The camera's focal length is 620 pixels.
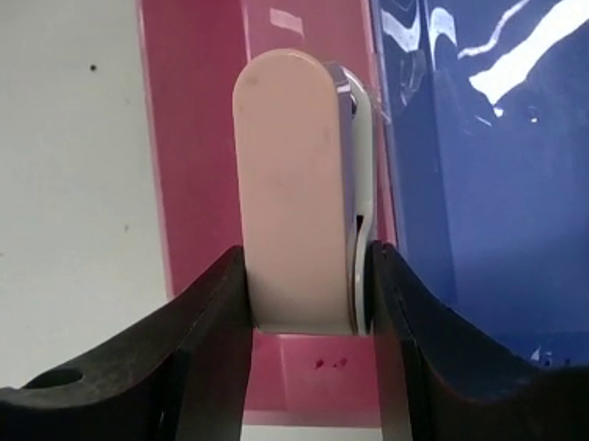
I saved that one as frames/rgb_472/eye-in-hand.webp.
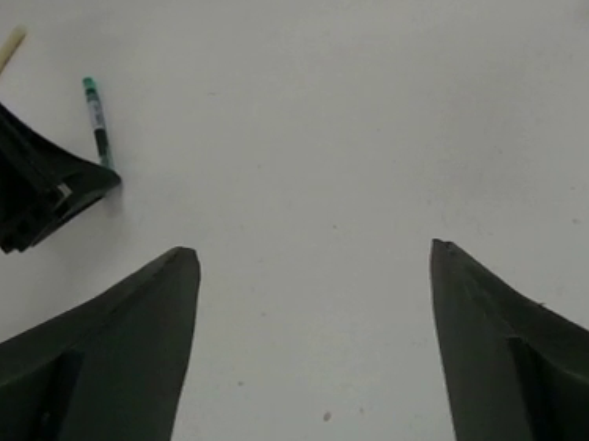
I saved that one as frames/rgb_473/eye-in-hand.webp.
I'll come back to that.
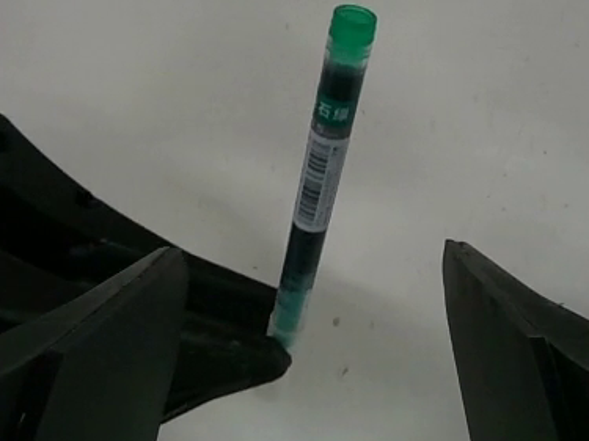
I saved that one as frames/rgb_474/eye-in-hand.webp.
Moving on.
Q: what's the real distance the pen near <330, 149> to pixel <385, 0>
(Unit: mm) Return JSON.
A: {"result_mm": 200}
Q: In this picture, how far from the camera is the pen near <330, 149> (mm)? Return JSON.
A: {"result_mm": 140}
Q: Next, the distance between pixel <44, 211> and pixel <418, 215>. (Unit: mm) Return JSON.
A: {"result_mm": 174}
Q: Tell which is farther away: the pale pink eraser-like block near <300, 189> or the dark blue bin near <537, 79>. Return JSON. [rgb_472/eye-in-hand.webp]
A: {"result": "dark blue bin"}
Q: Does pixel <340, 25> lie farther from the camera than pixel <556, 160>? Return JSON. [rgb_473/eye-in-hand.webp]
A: {"result": true}
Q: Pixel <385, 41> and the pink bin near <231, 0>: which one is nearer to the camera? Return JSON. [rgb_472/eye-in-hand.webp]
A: {"result": "pixel <385, 41>"}
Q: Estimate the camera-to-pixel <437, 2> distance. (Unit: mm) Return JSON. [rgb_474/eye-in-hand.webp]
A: {"result_mm": 290}
